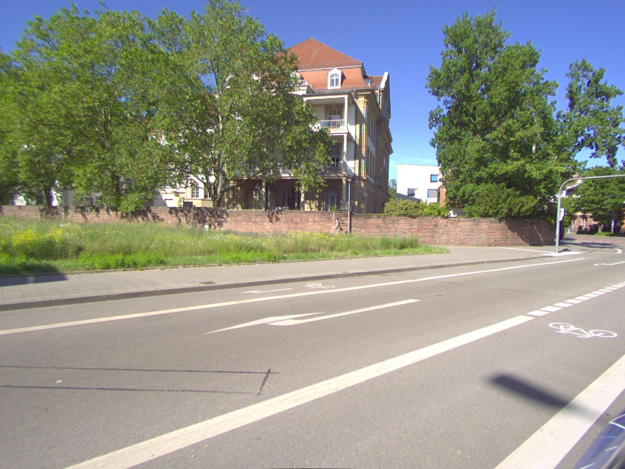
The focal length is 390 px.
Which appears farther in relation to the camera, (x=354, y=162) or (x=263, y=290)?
(x=354, y=162)

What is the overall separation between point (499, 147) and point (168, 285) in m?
32.6

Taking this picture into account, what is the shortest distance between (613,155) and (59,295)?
37301mm

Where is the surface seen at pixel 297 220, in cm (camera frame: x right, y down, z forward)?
(-119, -109, 3067)

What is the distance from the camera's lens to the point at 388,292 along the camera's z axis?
933 centimetres

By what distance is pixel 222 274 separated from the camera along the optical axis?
1092 cm

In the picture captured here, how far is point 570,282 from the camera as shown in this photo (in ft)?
37.9

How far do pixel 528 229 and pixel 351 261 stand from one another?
25.5 m

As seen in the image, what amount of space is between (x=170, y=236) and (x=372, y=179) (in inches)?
1445

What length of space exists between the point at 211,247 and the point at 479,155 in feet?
89.6

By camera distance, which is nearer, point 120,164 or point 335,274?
point 335,274

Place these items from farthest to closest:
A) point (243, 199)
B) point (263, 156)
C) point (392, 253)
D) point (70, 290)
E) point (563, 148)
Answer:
point (243, 199), point (563, 148), point (263, 156), point (392, 253), point (70, 290)

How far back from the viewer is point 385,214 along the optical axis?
29958mm

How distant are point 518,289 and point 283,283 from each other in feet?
20.1

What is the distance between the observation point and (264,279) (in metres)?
10.6

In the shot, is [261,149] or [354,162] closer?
[261,149]

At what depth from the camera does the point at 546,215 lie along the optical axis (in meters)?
36.8

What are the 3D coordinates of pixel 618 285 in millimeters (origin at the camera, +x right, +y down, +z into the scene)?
(8782, 1397, 11186)

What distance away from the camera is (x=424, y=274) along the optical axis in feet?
43.2

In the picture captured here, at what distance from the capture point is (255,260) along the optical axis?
13.8m

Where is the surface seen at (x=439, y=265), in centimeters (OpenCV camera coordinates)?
(524, 125, 1608)

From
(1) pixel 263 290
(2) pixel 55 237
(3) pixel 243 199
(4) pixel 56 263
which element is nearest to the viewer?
(1) pixel 263 290

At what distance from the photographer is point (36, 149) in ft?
115
